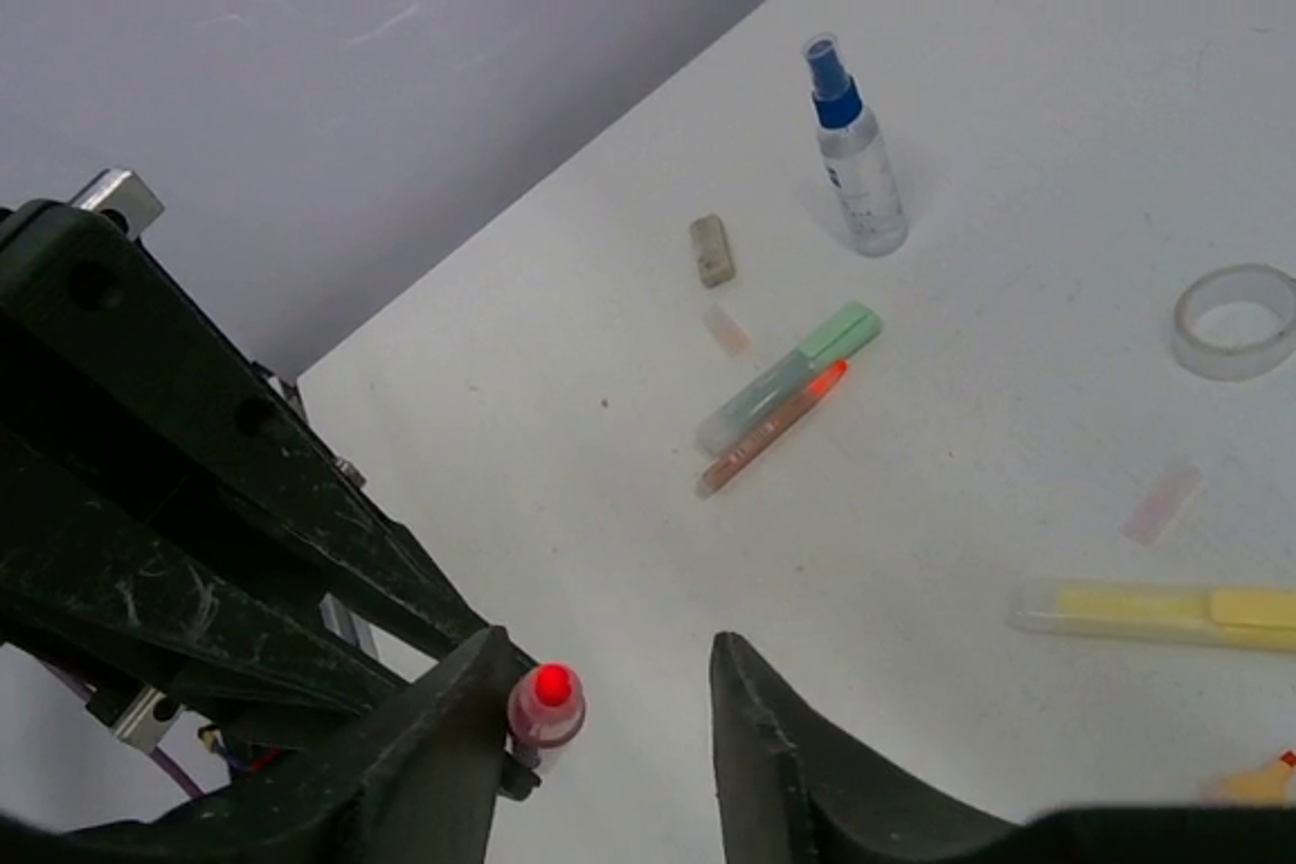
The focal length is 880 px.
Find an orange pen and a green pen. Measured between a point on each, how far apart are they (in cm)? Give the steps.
Orange pen: at (815, 392), depth ≈ 48.9 cm
Green pen: at (856, 325), depth ≈ 48.5 cm
Difference in the image plane ≈ 4.3 cm
Depth difference = 48.9 - 48.5 = 0.4 cm
Distance = sqrt(difference in the image plane^2 + depth difference^2) = sqrt(4.3^2 + 0.4^2) = 4.3 cm
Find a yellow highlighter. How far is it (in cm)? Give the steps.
Location: (1274, 619)
Opposite edges: (1180, 642), (1183, 585)
Apparent span = sqrt((1183 - 1180)^2 + (642 - 585)^2) = 57 px
Actual span ≈ 2.3 cm
Distance from the camera = focal length * actual span / apparent span = 880 * 2.3 / 57 = 35.5 cm
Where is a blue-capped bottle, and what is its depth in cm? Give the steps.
Location: (851, 140)
Opposite edges: (824, 154), (881, 135)
Apparent span = sqrt((881 - 824)^2 + (154 - 135)^2) = 60 px
Actual span ≈ 3.1 cm
Distance from the camera = focal length * actual span / apparent span = 880 * 3.1 / 60 = 45.5 cm
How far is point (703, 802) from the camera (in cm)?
41.9
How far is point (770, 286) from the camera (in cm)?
54.6
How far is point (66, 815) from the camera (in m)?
0.628
